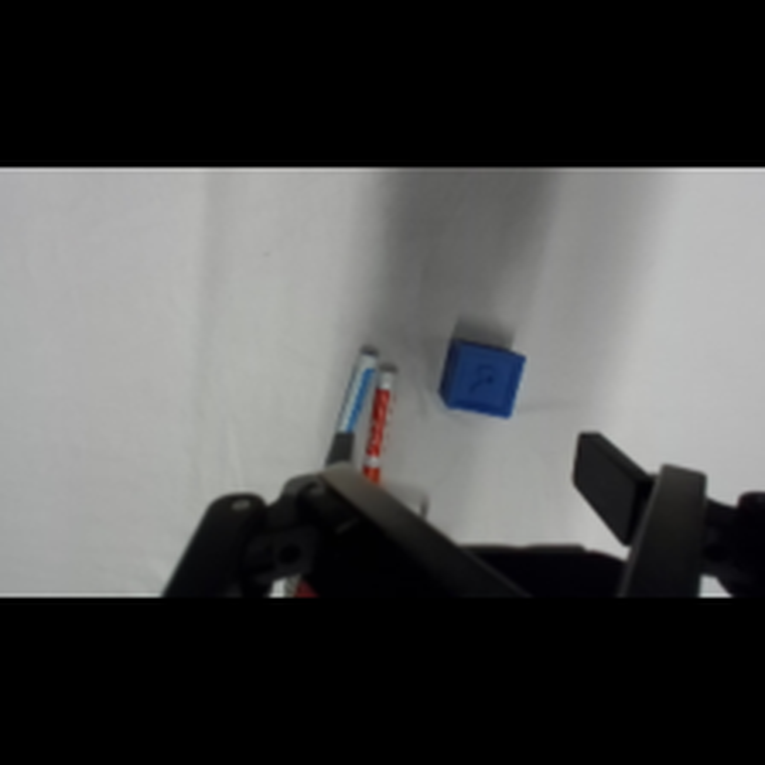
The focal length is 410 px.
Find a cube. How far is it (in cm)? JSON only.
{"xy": [476, 377], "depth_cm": 33.5}
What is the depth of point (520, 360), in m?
0.332
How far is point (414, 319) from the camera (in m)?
0.379
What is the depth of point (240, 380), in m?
0.391
